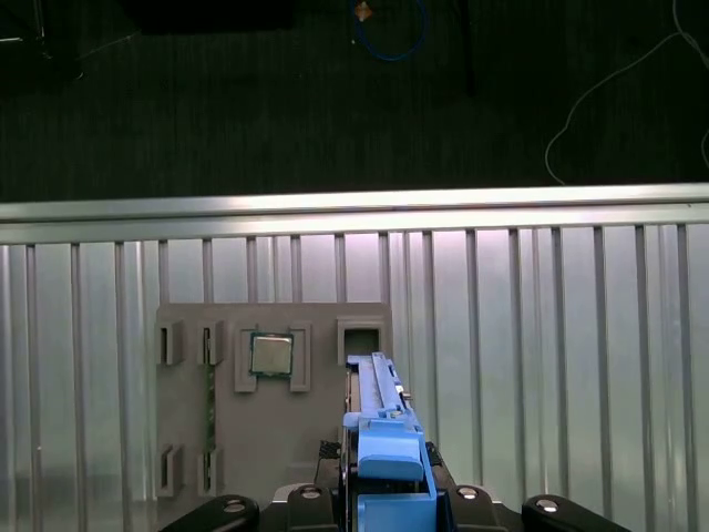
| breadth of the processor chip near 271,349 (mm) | 34 |
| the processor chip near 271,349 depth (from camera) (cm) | 37.2 |
